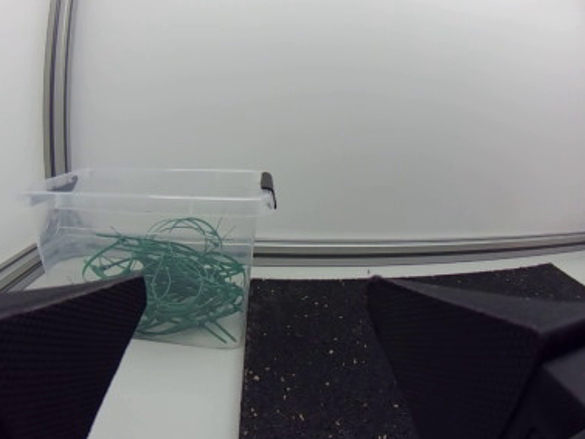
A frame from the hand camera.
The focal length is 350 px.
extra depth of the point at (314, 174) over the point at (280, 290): 128mm.
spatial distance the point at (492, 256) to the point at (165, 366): 647mm.
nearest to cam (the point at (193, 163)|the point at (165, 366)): The point at (165, 366).
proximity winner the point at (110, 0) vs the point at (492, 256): The point at (110, 0).
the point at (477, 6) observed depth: 550mm.
